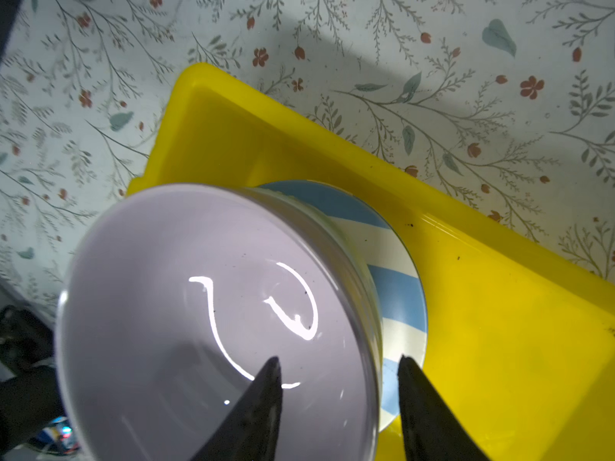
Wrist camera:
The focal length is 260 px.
The side offset from the fingertips to the blue-white striped plate @ (x=398, y=295) works out to 4 cm right.
For the fingertips to be even with the blue-white striped plate @ (x=398, y=295), the arm must advance 8 cm.
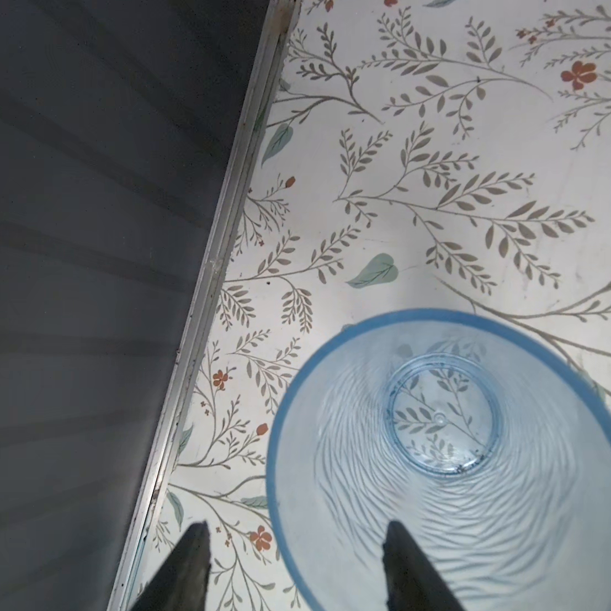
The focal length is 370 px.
The side offset from the fingertips to the blue cup @ (x=450, y=458) works out to 9 cm right.
For the fingertips to be even with the blue cup @ (x=450, y=458), the arm must advance 10 cm.
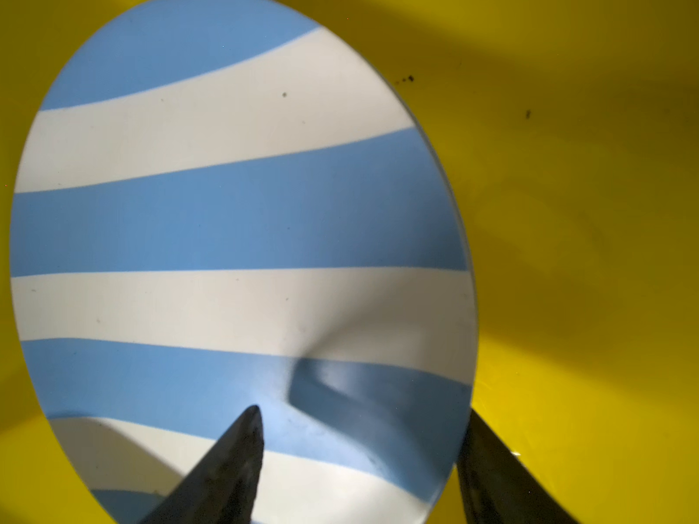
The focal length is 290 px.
The side offset from the fingertips to the round blue-striped plate @ (x=227, y=227) works out to 4 cm left.
For the fingertips to be even with the round blue-striped plate @ (x=227, y=227), the arm must advance 3 cm.
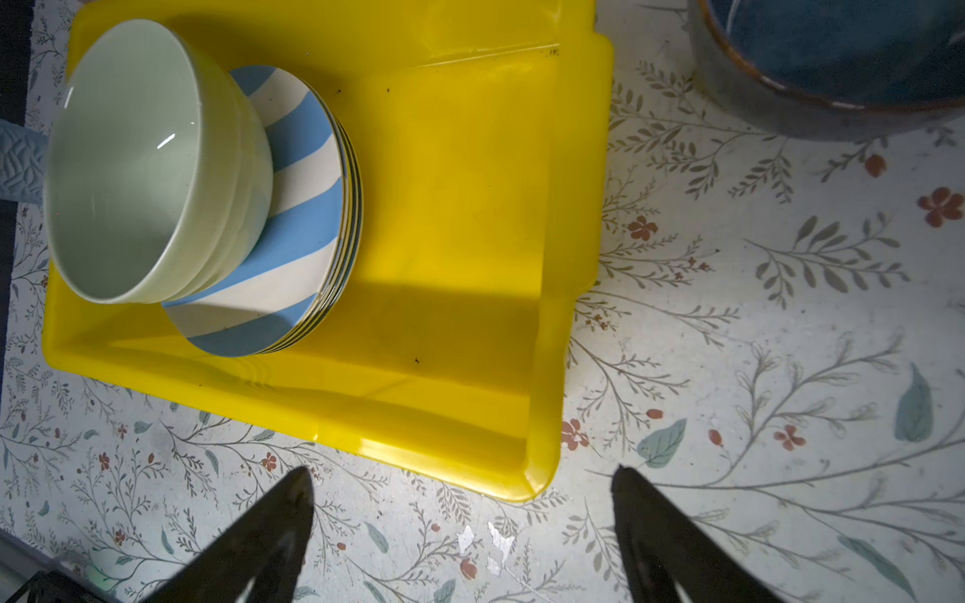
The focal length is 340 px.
The side offset from the fingertips to the blue-white striped plate @ (x=298, y=209) works out to 11 cm left.
For the fingertips to be even with the blue bowl @ (x=836, y=52), the arm must advance 14 cm.
